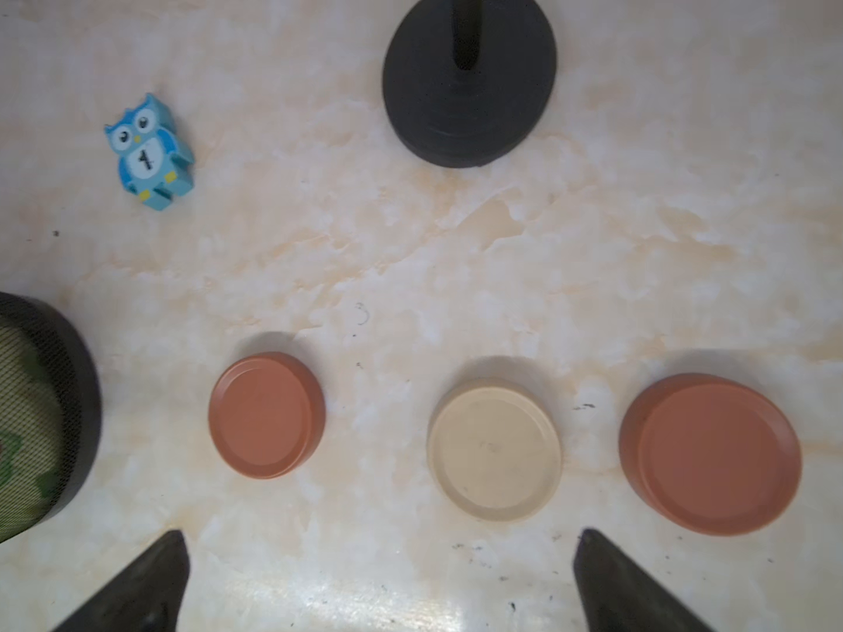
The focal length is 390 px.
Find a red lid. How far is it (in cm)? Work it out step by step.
Position in the image: (710, 454)
Endpoints: (686, 527), (734, 382)
Size in the image = √((734 - 686)² + (527 - 382)²) = 153 px
True size ≈ 8.0 cm
Distance from the camera = focal length × true size / size in the image = 390 × 8.0 / 153 = 20.4 cm
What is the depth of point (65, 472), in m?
0.305
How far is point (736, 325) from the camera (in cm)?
23.3
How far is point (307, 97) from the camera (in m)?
0.287
